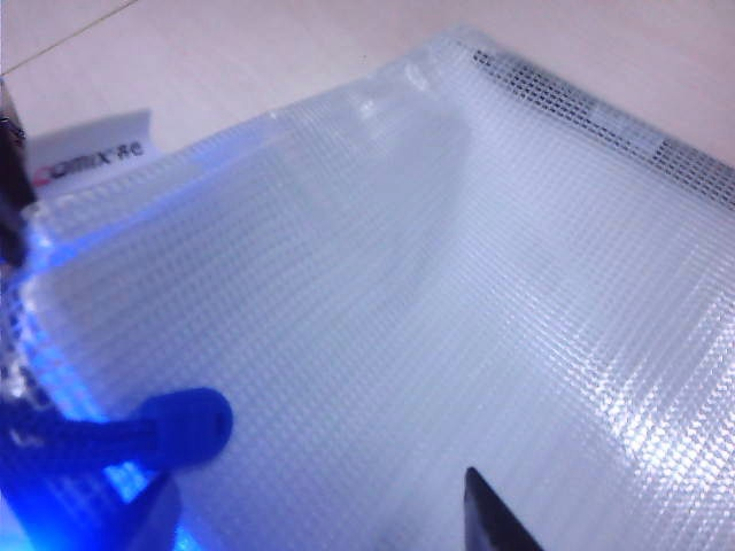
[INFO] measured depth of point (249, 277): 23.2cm
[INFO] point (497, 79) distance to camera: 27.1cm
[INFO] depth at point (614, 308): 20.3cm
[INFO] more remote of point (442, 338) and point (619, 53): point (619, 53)
